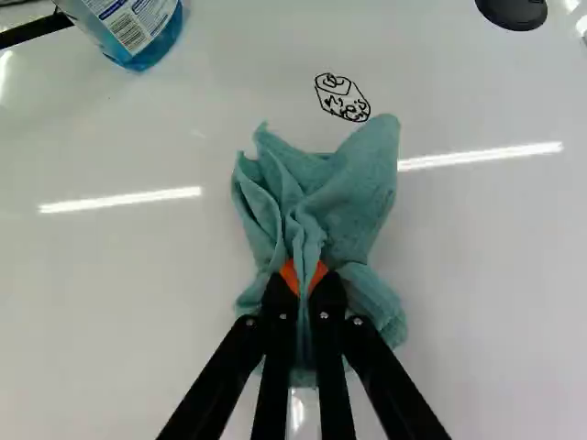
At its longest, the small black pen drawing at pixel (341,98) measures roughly 67 mm.
